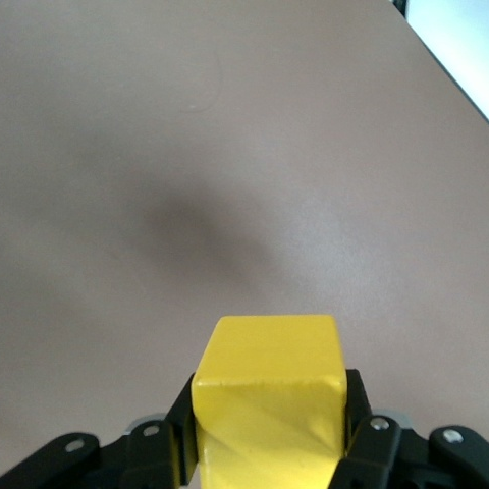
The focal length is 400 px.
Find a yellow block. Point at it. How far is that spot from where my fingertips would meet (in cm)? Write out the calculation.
Where the fingertips would meet: at (275, 389), depth: about 16.4 cm
Yellow block: at (270, 377), depth: about 12.5 cm
Forward = object depth - fingertip depth = 12.5 - 16.4 = -3.9 cm
Right of the fingertips: about 0.1 cm
Down from the fingertips: about -1.8 cm
Distance = sqrt(forward^2 + right^2 + down^2) = sqrt((-3.9)^2 + 0.1^2 + (-1.8)^2) = 4.3 cm
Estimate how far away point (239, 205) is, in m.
0.33
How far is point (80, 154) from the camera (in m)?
0.31
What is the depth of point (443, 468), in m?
0.10
